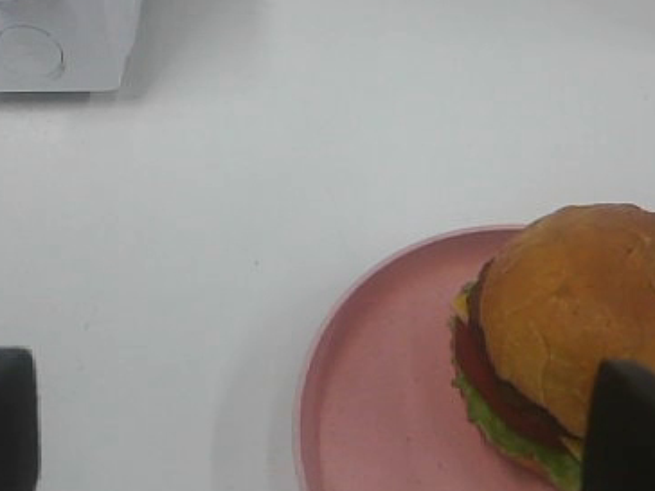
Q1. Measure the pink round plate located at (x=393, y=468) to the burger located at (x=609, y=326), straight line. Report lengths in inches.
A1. approximately 4.4 inches

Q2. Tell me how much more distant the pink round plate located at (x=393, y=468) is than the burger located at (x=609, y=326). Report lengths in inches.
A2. approximately 2.4 inches

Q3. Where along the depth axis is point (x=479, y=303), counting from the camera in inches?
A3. approximately 14.2 inches

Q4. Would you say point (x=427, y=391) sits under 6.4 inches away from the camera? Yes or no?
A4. no

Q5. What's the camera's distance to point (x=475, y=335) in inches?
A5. approximately 14.3 inches

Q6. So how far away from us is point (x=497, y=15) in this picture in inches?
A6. approximately 23.3 inches

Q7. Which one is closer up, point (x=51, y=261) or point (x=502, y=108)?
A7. point (x=51, y=261)

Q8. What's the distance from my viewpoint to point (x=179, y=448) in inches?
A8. approximately 15.2 inches

